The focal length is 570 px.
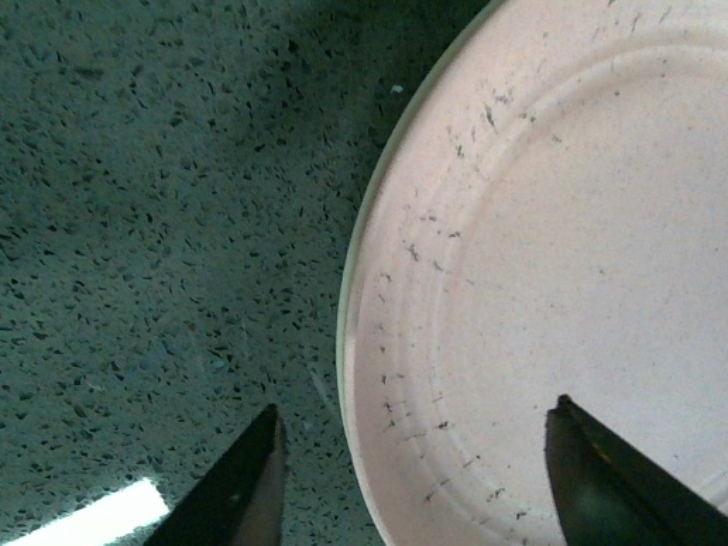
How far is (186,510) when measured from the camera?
0.226 ft

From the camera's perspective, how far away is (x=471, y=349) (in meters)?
0.173

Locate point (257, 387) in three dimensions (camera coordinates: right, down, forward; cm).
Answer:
(-3.2, 3.4, 16.6)

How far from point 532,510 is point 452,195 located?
0.111m

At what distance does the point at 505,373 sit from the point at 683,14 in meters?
0.112

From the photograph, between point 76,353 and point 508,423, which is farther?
point 508,423

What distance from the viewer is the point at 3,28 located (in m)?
0.132

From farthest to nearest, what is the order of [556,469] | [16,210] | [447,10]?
[447,10], [16,210], [556,469]

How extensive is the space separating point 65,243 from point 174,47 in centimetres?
5.7

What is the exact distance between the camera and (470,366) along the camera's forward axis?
17.4cm

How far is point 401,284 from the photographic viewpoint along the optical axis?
0.511 ft

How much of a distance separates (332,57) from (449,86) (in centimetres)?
3.8

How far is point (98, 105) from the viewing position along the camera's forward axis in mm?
141

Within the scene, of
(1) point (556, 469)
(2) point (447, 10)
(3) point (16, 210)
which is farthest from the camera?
(2) point (447, 10)

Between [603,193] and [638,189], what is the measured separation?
1.2 cm

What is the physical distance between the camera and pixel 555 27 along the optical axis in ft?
0.472

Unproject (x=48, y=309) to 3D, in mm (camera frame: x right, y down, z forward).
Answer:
(-83, 10, 146)

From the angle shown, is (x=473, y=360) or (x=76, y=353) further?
(x=473, y=360)

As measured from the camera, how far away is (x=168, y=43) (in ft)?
0.468

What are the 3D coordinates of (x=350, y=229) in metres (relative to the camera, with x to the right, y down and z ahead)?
(-0.004, -0.013, 0.164)

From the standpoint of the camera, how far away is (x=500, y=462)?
182 mm
